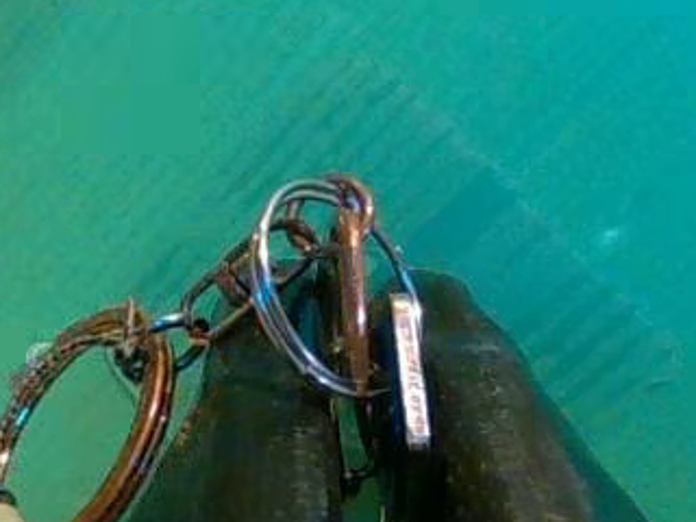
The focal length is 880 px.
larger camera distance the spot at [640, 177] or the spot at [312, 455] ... the spot at [640, 177]
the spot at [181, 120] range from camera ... 127 mm
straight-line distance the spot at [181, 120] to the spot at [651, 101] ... 63 mm
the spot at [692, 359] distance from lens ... 105 mm
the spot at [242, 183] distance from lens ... 124 mm
